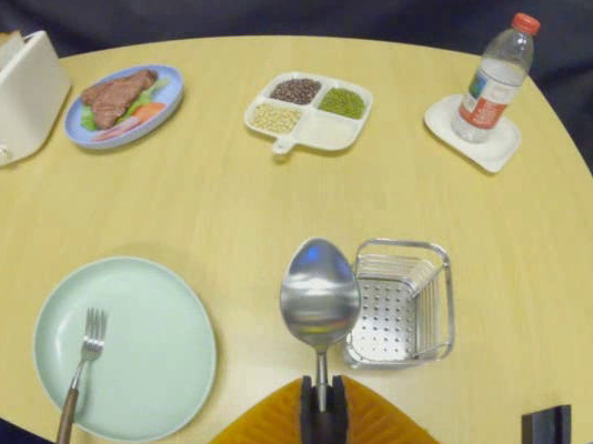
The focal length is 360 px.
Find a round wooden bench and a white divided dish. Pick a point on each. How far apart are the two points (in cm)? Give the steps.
Round wooden bench: at (238, 184), depth ≈ 41.2 cm
White divided dish: at (313, 131), depth ≈ 45.2 cm
Gap across the image ≈ 12.2 cm
Depth gap = 45.2 - 41.2 = 4.0 cm
Total distance = √(gap across the image² + depth gap²) = √(12.2² + 4.0²) = 12.8 cm
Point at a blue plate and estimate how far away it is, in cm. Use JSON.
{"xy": [166, 110], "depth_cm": 44.0}
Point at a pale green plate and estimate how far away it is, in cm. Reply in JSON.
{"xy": [160, 375], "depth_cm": 27.4}
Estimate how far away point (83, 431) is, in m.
0.23
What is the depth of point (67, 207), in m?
0.37
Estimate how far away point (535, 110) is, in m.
0.54
